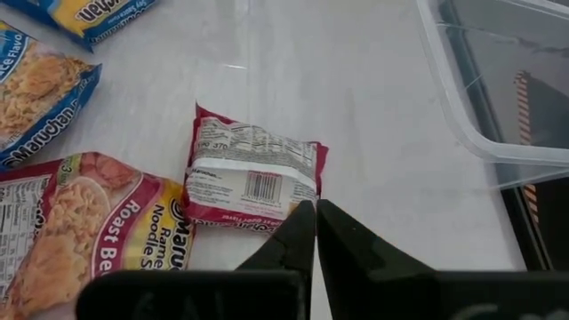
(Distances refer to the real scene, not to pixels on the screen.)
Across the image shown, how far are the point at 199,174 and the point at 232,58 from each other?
0.170m

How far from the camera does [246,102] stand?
0.322 metres

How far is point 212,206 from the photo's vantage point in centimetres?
22.7

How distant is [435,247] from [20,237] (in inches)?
14.64

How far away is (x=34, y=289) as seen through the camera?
0.510 ft

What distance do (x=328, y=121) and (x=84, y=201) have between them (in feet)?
0.832

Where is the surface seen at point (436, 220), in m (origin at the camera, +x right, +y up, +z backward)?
(0.179, -0.069, -0.338)

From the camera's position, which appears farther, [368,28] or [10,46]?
[368,28]

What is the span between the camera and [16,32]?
239mm

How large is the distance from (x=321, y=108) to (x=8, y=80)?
11.36 inches

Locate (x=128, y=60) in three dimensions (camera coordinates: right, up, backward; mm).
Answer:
(-164, 107, -298)

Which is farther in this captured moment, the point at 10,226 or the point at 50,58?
the point at 50,58

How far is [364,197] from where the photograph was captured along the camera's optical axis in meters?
0.321

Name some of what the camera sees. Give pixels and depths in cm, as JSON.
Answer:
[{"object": "maroon packet", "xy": [254, 172], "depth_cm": 24.0}]

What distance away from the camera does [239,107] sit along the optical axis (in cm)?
31.7

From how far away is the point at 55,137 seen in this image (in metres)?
0.236

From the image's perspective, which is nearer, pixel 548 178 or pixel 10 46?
pixel 10 46

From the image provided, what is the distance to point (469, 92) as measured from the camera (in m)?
0.439
